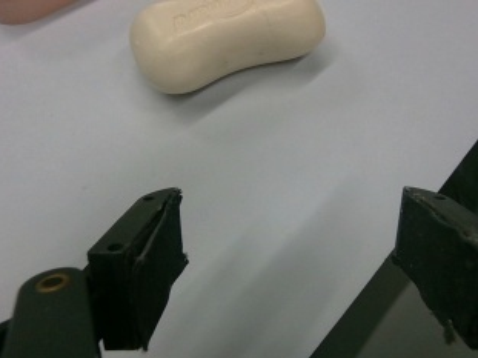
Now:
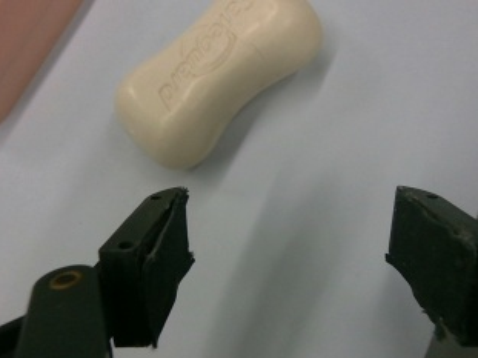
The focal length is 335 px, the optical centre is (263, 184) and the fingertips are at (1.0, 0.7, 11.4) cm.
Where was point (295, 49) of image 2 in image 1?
[298, 33]
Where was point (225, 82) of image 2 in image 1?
[232, 31]
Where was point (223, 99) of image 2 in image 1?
[225, 44]
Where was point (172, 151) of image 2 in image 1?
[164, 68]
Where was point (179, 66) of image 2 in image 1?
[198, 7]
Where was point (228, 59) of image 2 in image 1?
[241, 14]
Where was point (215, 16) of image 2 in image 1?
out of view
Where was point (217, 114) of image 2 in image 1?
[216, 54]
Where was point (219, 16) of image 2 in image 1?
out of view
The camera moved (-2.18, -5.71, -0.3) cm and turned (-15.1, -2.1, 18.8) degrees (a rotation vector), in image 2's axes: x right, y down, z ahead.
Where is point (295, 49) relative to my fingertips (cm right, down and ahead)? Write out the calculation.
Match in image 1: (298, 33)
Lens distortion: small
Without the rotation = (298, 33) rotated by (15.1, 2.1, -18.8) degrees = (242, -96)
Disparity in y = -96 - 49 = -145 px
Pixels from centre = -96 - 184 = -280 px
Depth = (focal length · move down - pixels from centre · move ahead) / disparity = (335 · (-5.71) - (-280) · (-0.3)) / (-145) = (-1912.85 - 84) / (-145) = -1996.85 / (-145) = 13.8 cm
Right of the camera = (x - centre x) · depth / focal length = (295 - 263) · 13.8 / 335 = 1.3 cm
Down from the camera = (y - centre y) · depth / focal length = (49 - 184) · 13.8 / 335 = -5.6 cm
From the fingertips = (right, down, depth) - fingertips = (1.3, -5.6, 13.8) - (1.0, 0.7, 11.4) = (0.3, -6.3, 2.4) cm
Between the fingers? no
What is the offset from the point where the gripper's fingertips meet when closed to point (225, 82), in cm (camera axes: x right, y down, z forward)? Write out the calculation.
Match in image 1: (232, 31)
Lens distortion: small
Without the rotation = (232, 31) rotated by (15.1, 2.1, -18.8) degrees = (168, -70)
Disparity in y = -70 - 82 = -152 px
Pixels from centre = -70 - 184 = -254 px
Depth = (focal length · move down - pixels from centre · move ahead) / disparity = (335 · (-5.71) - (-254) · (-0.3)) / (-152) = (-1912.85 - 76.2) / (-152) = -1989.05 / (-152) = 13.1 cm
Right of the camera = (x - centre x) · depth / focal length = (225 - 263) · 13.1 / 335 = -1.5 cm
Down from the camera = (y - centre y) · depth / focal length = (82 - 184) · 13.1 / 335 = -4.0 cm
From the fingertips = (right, down, depth) - fingertips = (-1.5, -4.0, 13.1) - (1.0, 0.7, 11.4) = (-2.5, -4.7, 1.7) cm
Between the fingers? no
